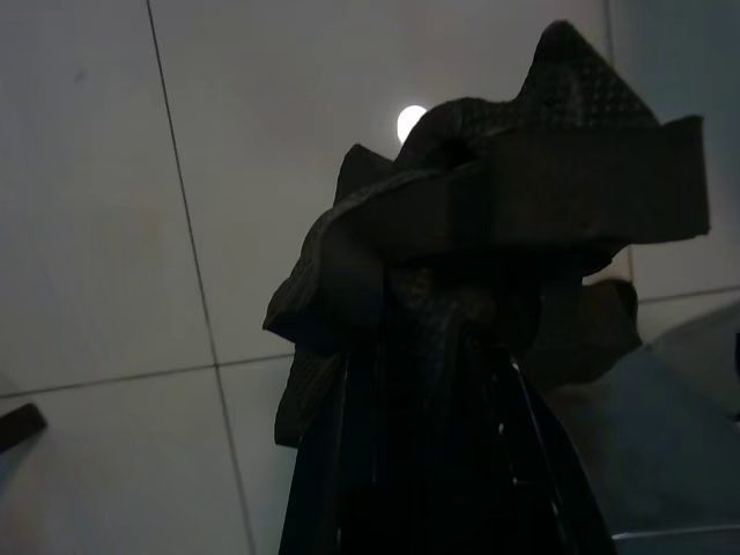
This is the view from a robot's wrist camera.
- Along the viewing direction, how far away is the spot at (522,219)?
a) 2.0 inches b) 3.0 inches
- b
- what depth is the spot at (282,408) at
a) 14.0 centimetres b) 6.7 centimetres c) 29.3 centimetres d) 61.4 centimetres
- a
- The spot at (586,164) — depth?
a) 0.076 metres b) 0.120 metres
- a
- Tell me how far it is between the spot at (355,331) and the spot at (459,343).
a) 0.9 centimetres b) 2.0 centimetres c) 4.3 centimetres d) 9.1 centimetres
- b
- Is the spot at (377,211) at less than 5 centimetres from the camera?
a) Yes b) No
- b
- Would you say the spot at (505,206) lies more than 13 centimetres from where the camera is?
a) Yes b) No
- b
